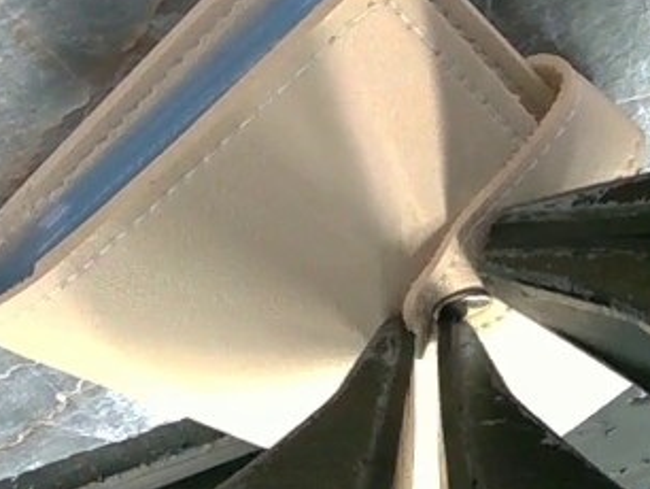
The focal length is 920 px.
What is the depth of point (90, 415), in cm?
15.8
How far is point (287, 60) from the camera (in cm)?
11.1
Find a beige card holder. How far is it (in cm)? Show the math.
Location: (289, 232)
Edges: (120, 391), (482, 18)
Size in pixels = √((482 - 120)² + (391 - 18)²) = 520 px
Physical size ≈ 7.6 cm
Distance from the camera = focal length · physical size / size in pixels = 920 · 7.6 / 520 = 13.4 cm
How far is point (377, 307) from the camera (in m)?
0.144
